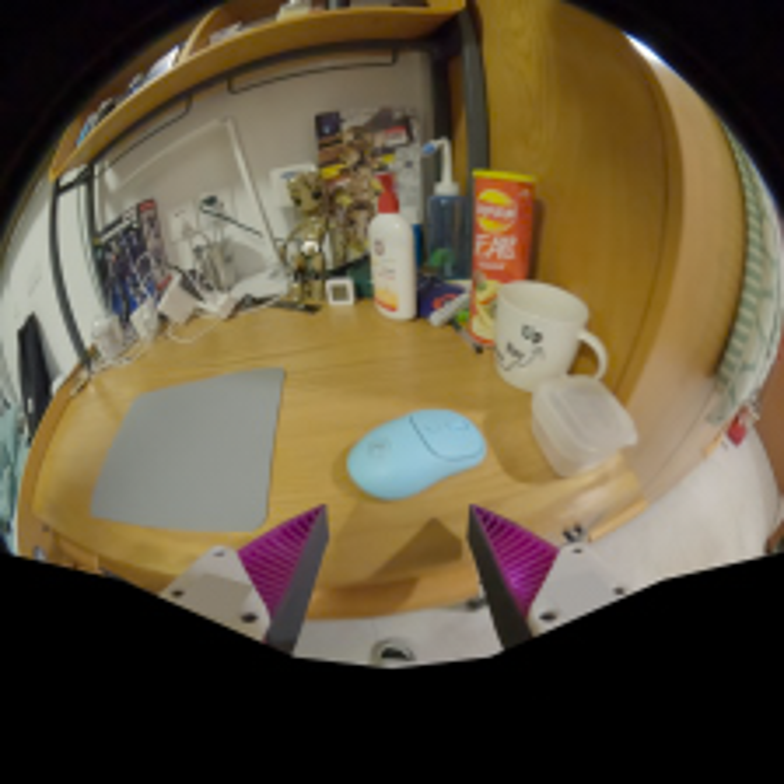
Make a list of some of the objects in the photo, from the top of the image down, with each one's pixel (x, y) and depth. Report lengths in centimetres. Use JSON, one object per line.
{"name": "blue pump bottle", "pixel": [446, 208], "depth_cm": 41.0}
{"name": "red chips canister", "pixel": [502, 211], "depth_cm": 25.2}
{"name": "gold robot figurine", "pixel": [309, 232], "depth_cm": 47.4}
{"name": "white bottle with red pump", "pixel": [390, 236], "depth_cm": 34.2}
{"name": "small white square clock", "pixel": [337, 292], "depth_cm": 46.2}
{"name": "white mug", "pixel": [537, 327], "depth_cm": 23.9}
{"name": "clear plastic container", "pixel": [575, 421], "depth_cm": 20.6}
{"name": "light blue computer mouse", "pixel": [411, 453], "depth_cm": 21.5}
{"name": "gray mouse pad", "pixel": [197, 456], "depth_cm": 25.3}

